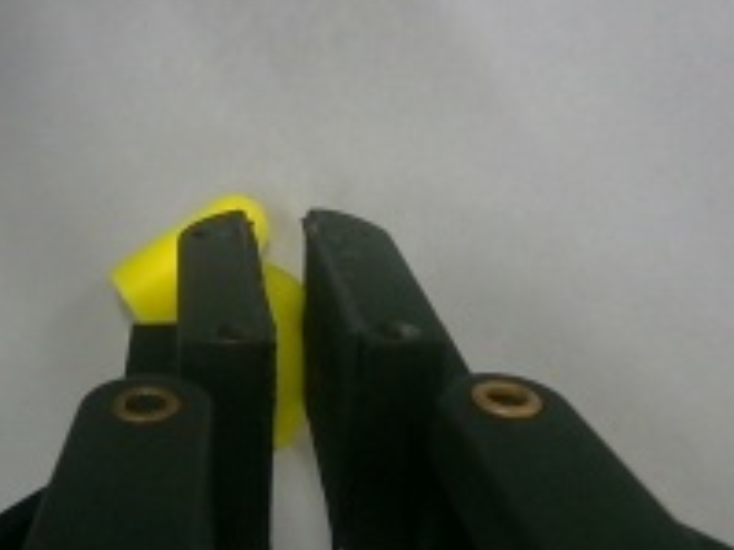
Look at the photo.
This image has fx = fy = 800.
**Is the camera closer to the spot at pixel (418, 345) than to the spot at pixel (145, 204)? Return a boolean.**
true

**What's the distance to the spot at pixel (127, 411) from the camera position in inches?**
2.6

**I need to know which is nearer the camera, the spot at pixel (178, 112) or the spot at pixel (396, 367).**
spot at pixel (396, 367)

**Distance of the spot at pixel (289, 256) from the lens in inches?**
4.9

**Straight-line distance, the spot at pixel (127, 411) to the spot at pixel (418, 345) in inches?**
1.0

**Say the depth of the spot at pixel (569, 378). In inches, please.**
4.4

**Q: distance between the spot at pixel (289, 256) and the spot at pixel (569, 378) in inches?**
1.7

